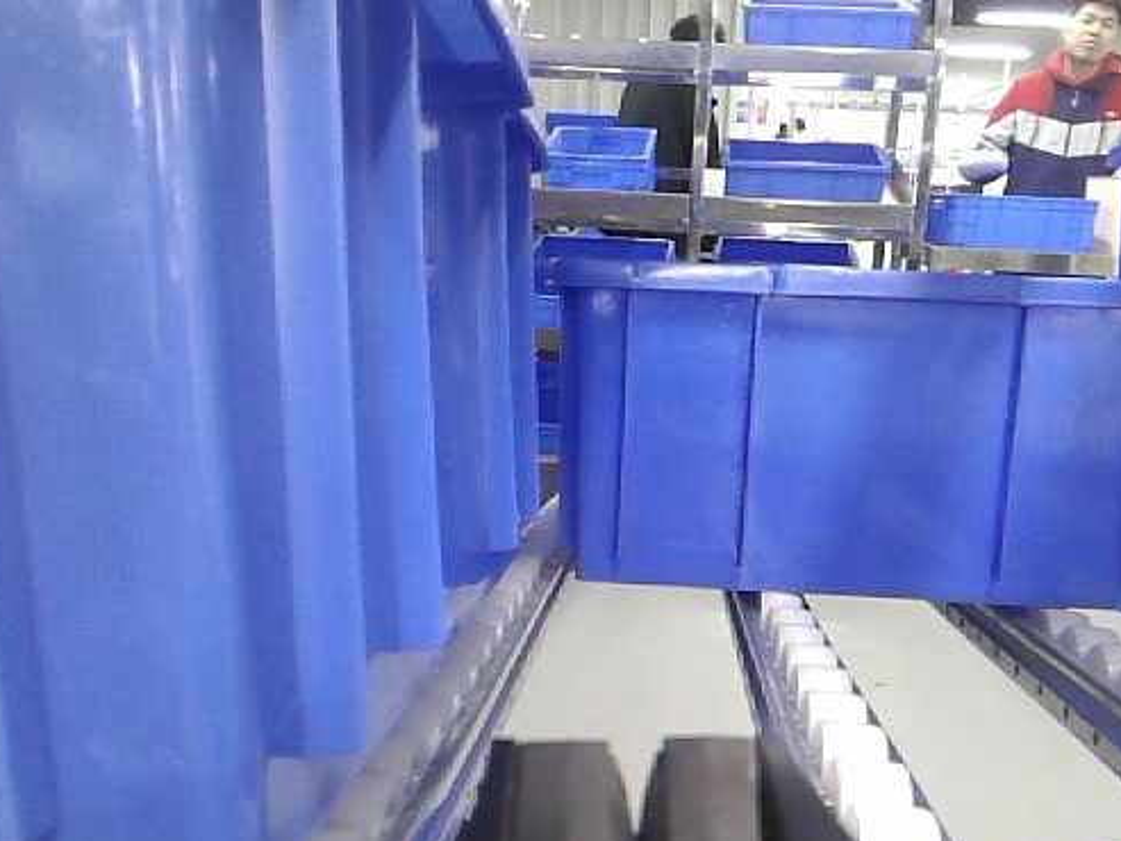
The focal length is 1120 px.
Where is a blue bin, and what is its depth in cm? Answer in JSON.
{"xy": [865, 433], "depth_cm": 59.0}
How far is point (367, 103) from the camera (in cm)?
27.9
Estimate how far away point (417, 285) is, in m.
0.31
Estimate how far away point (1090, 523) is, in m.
0.60
